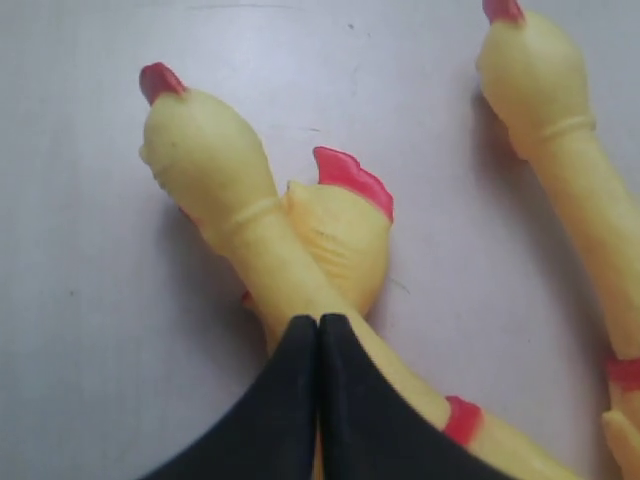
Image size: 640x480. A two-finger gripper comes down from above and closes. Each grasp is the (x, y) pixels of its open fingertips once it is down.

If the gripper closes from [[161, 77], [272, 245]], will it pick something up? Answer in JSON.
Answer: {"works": false, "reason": "finger_hits_object"}

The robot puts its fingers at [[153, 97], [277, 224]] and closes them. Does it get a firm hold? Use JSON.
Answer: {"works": false, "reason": "finger_hits_object"}

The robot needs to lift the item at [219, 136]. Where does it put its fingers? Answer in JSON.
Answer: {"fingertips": [[164, 234], [264, 137]]}

